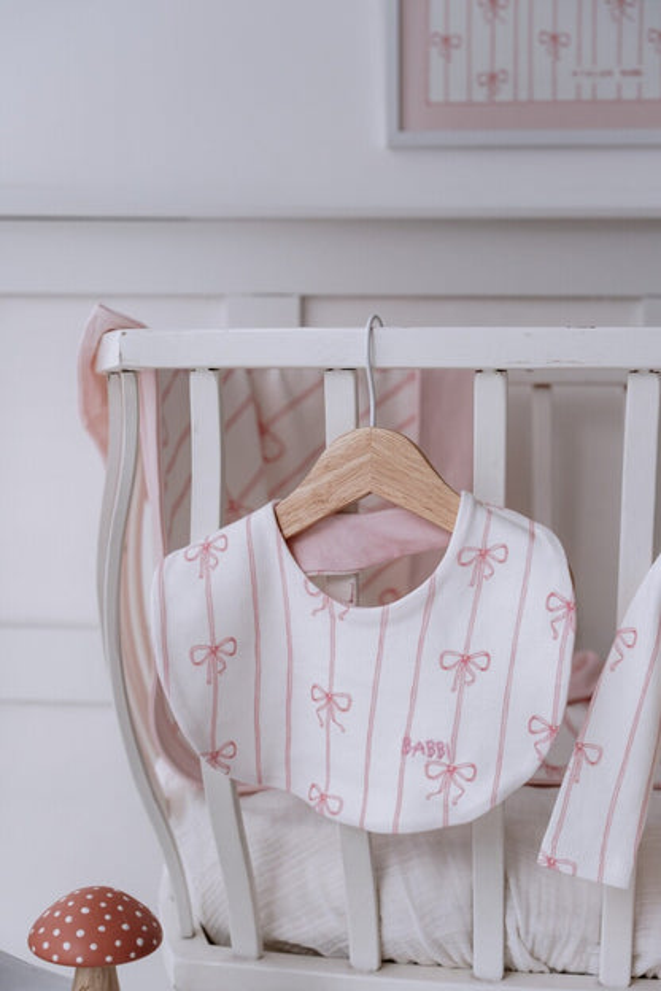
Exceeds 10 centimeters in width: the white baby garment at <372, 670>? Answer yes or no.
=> yes
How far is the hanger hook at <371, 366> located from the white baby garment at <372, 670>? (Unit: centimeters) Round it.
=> 20
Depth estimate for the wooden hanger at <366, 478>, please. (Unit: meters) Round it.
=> 1.15
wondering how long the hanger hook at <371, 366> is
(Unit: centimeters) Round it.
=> 8
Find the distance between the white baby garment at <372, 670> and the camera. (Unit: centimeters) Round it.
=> 115
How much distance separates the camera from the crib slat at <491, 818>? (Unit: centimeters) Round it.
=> 116
